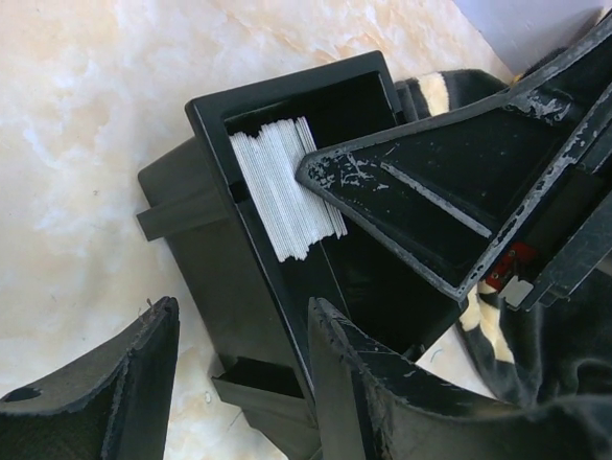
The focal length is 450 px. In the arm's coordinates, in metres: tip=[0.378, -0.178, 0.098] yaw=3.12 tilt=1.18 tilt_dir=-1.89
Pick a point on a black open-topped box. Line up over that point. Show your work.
Black open-topped box: at (252, 292)
Going straight down, the gripper lands at: (142, 320)
Error right in the image ≈ 0.020 m
Error up in the image ≈ 0.009 m
Image right, in the arm's axes = (cos(yaw), sin(yaw)) = (cos(3.12), sin(3.12)) = (-1.000, 0.022)
Image up, in the arm's axes = (-sin(yaw), cos(yaw)) = (-0.022, -1.000)
Move = error right × image right + error up × image up = 0.020 × (-1.000, 0.022) + 0.009 × (-0.022, -1.000) = (-0.020, -0.009) m
New position = tip + move = (0.378, -0.178) + (-0.020, -0.009) = (0.358, -0.187) m
Distance to move = √((-0.020)² + (-0.009)²) = 0.022 m
Lined up to begin with (within 0.02 m)? 0.022 ≥ 0.02, so no
